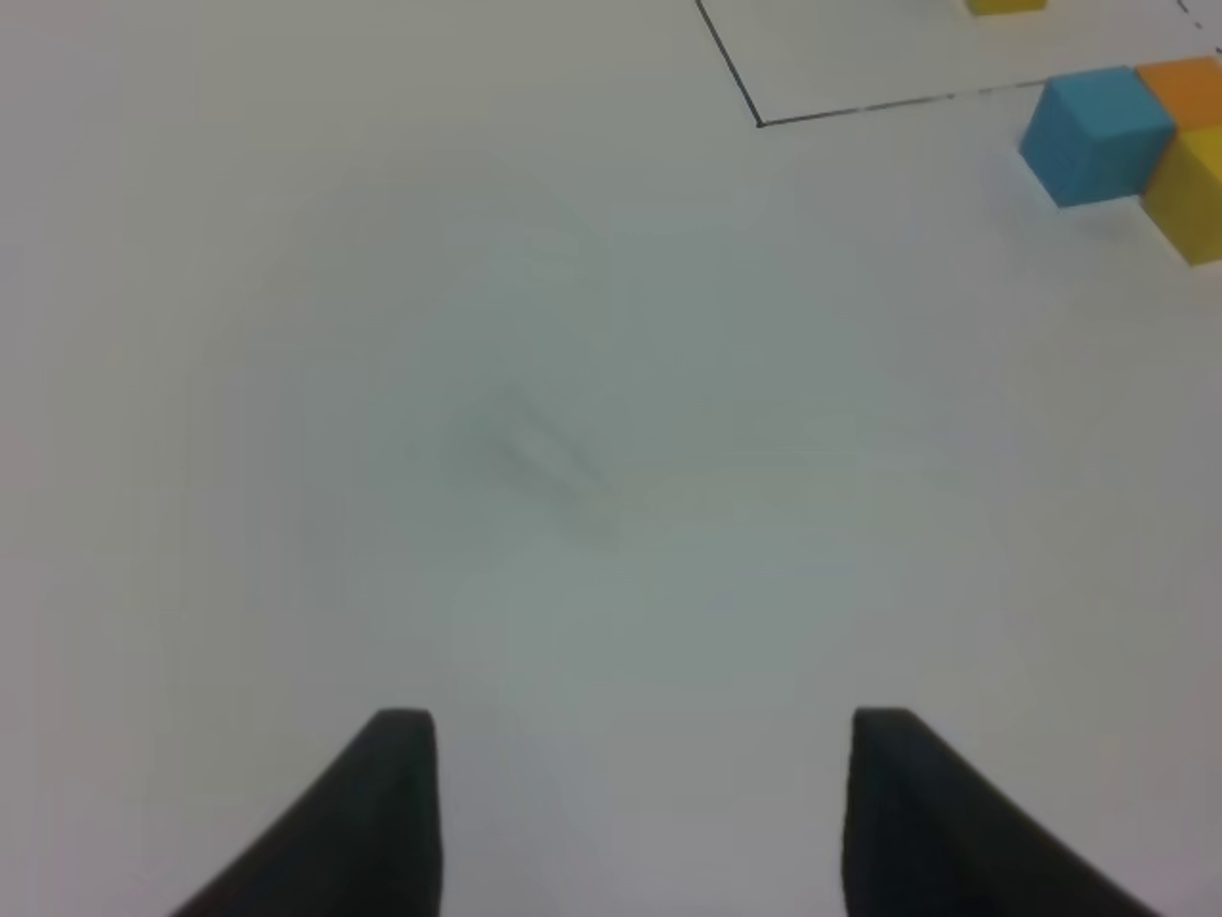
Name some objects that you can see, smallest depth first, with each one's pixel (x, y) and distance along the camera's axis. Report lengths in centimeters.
- blue cube: [1095, 136], 48.0 cm
- yellow cube: [1182, 195], 48.7 cm
- orange cube: [1190, 90], 49.5 cm

